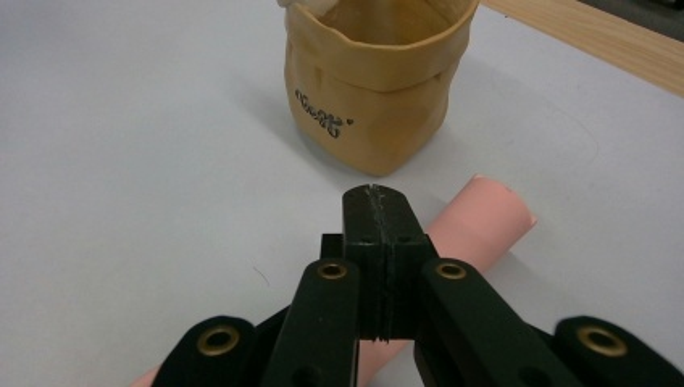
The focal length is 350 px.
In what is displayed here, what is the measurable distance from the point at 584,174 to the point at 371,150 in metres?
0.11

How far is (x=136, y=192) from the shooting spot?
0.18m

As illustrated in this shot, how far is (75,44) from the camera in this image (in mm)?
253

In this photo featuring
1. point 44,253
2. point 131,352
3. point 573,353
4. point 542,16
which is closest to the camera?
point 573,353

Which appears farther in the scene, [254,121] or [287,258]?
[254,121]

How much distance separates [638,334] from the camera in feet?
0.45

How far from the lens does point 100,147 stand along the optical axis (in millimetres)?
199

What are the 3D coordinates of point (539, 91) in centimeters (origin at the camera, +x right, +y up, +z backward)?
(12.1, 6.3, -21.4)

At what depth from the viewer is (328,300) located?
0.06 metres

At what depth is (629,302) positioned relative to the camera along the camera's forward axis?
14.5 cm

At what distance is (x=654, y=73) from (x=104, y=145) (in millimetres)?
362

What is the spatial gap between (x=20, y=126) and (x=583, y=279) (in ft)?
1.03

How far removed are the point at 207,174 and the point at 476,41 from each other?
19.8cm

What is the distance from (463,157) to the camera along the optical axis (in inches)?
7.40

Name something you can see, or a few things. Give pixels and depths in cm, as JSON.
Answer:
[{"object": "cup", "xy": [370, 95], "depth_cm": 13.6}]

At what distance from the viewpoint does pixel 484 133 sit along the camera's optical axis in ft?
0.65

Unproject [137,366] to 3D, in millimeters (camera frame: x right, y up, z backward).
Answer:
(-80, -68, -137)

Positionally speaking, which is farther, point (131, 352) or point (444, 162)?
point (444, 162)
